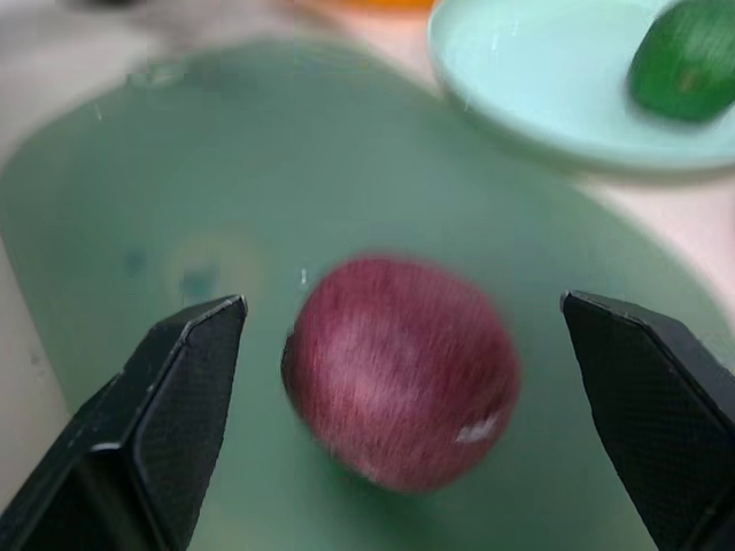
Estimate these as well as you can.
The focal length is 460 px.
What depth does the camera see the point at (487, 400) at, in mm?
Approximately 104mm.
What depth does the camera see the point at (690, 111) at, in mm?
Approximately 213mm.
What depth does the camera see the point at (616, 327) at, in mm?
Approximately 79mm.
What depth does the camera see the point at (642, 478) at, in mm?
Approximately 72mm.
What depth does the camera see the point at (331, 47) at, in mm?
Approximately 278mm.
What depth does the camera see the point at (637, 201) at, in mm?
Approximately 199mm.
